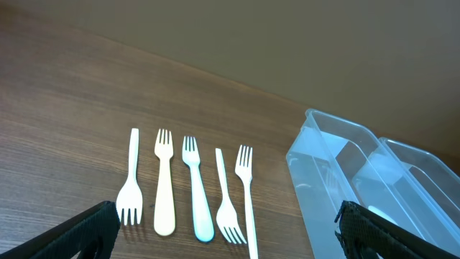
Input: is the white plastic fork @ (130, 194) left of my fingertips?
Output: Yes
Input: If the gripper has to get closer to the white utensil handle @ (203, 226), which way should it move vertically in the image, down or up?
Output: Down
Input: How should the gripper move sideways to get away from the white utensil handle @ (203, 226): to the left or to the right?
Output: Right
